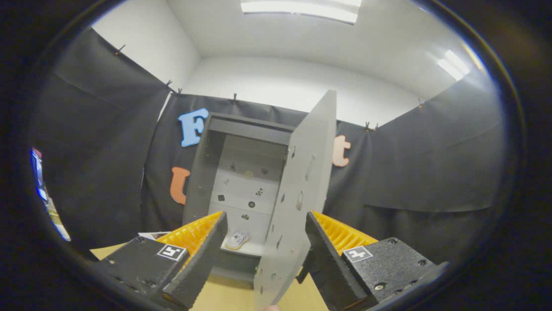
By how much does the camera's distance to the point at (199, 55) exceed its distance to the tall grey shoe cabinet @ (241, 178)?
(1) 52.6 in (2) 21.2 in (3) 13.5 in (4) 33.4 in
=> 4
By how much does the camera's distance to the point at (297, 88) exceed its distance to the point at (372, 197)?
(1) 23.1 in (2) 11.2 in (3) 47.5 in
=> 1
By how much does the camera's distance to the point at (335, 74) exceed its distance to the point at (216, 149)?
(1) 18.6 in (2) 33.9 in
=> 2
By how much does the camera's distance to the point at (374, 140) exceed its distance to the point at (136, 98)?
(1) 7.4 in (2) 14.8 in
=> 2
